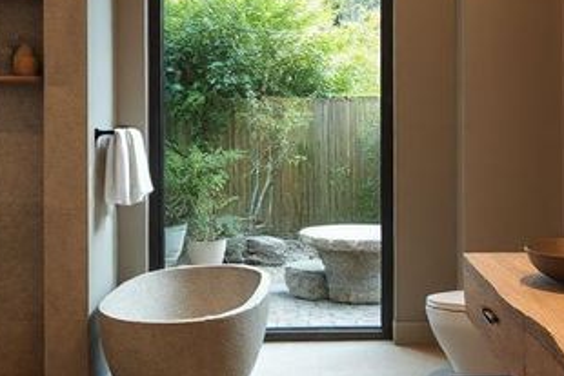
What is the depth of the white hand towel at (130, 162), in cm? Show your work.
Endpoints: (122, 126), (131, 206)
Real size ≈ 37.9 cm
Size in the image = √((131 − 122)² + (206 − 126)²) = 81 px
Focal length ≈ 930 px
Depth = focal length × real size ÷ size in the image = 930 × 37.9 ÷ 81 = 435.1 cm
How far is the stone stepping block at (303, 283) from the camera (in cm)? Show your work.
Endpoints: (283, 280), (326, 280)
Real size ≈ 23.5 cm
Size in the image = 326 − 283 = 43 px
Depth = focal length × real size ÷ size in the image = 930 × 23.5 ÷ 43 = 508.3 cm
